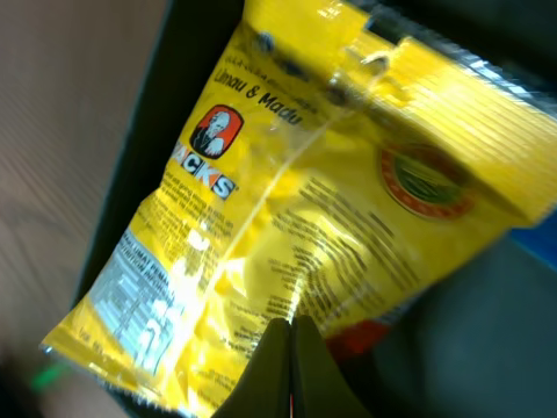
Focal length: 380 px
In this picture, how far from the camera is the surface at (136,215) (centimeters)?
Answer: 12.8 cm.
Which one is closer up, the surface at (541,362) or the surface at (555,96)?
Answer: The surface at (555,96).
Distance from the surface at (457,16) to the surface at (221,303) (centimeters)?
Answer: 13.7 cm.
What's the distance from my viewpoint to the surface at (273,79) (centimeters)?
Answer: 11.4 cm.
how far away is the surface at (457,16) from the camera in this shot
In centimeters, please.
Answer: 14.2 cm.
